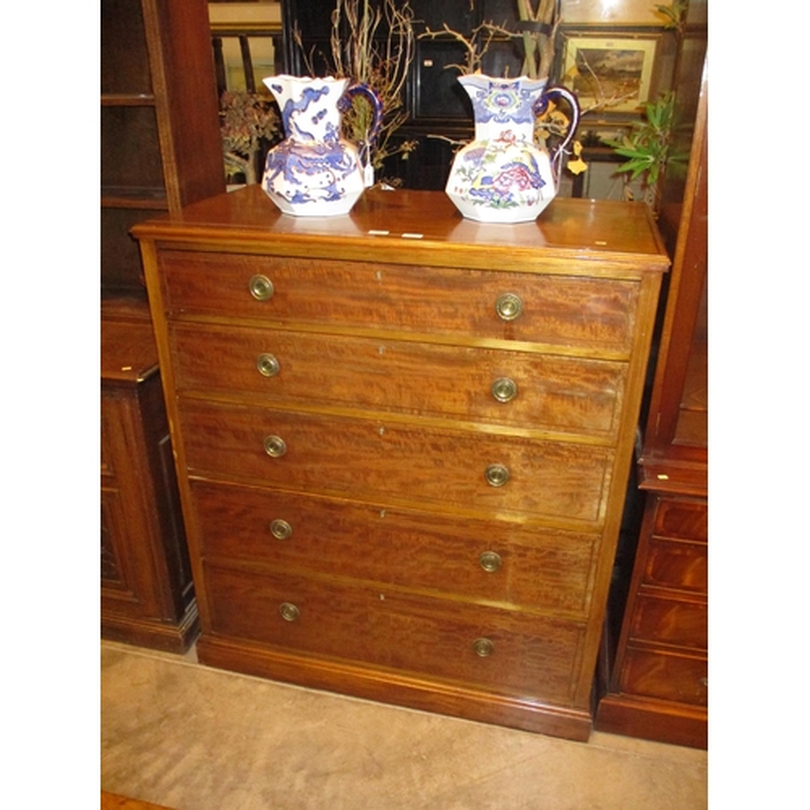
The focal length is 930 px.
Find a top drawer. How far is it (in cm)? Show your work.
Position in the image: (404, 297)
Edges: (164, 281), (634, 316)
Span in pixels = √((634 - 164)² + (316 - 281)²) = 471 px
Real span ≈ 94.1 cm
Depth = focal length · real span / span in pixels = 930 · 94.1 / 471 = 185.8 cm
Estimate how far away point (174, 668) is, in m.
2.418
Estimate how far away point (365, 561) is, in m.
2.152
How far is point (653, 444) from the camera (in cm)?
197.5
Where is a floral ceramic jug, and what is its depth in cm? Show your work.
Position in the image: (507, 151)
Edges: (493, 221), (522, 76)
Span in pixels = √((522 - 493)² + (221 - 76)²) = 148 px
Real span ≈ 29.3 cm
Depth = focal length · real span / span in pixels = 930 · 29.3 / 148 = 184.1 cm
